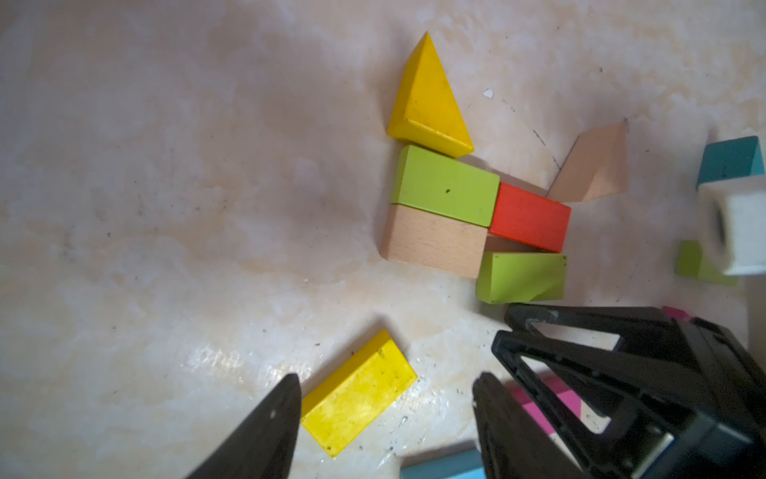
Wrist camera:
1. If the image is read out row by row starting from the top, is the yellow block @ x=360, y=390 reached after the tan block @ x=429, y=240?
yes
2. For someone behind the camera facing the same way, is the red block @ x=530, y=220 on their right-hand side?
yes
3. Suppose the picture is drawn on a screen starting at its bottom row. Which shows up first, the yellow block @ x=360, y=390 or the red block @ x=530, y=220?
the yellow block
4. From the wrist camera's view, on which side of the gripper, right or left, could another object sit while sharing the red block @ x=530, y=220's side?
right
